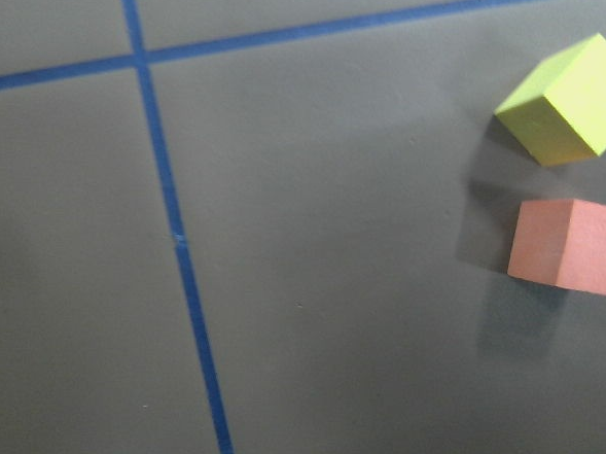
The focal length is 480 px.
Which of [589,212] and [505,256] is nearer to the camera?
[589,212]

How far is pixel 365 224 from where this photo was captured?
14.55 inches

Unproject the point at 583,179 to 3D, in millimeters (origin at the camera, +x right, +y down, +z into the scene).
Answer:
(230, -39, 395)

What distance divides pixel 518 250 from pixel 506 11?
0.621 feet

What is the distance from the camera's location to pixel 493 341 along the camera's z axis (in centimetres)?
38.6

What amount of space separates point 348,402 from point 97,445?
189mm

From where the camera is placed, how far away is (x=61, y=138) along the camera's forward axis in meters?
0.337

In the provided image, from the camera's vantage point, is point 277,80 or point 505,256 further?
point 505,256

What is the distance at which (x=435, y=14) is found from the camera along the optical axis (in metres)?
0.374

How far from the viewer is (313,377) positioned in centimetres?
36.6

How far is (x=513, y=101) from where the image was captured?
36.6 cm

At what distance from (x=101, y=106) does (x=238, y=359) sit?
0.210m

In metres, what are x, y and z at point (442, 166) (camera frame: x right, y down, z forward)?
(0.110, -0.048, 0.378)

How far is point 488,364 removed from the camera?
386mm

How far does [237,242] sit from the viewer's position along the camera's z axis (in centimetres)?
35.6

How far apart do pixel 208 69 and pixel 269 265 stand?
5.94 inches

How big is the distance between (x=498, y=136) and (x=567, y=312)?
15.6 centimetres

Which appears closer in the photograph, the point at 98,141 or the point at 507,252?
the point at 98,141

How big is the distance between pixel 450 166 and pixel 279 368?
205mm

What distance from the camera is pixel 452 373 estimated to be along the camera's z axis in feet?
1.252

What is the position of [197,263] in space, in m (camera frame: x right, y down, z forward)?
(-0.079, 0.027, 0.352)
